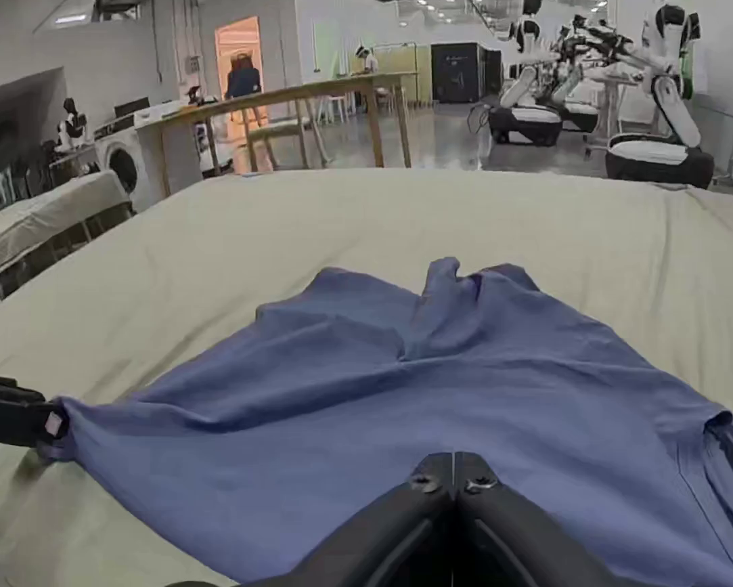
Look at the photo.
Prompt: What's the distance to the point at 277,438 from the camera position?
Response: 296 millimetres

Prompt: What depth would a depth sensor at the camera report for the point at 345,434?
Response: 289 millimetres

Prompt: the camera and the point at 176,191 more than 1000 millimetres apart? Answer yes or no.
Response: yes

Prompt: How far from the camera would you say the point at 163,556 is?
Response: 222 millimetres

Prompt: What's the z-distance of the point at 252,420 from the camera?
Response: 313 millimetres

Prompt: Which one is more in the foreground, the point at 273,421 or the point at 615,376?
Response: the point at 615,376

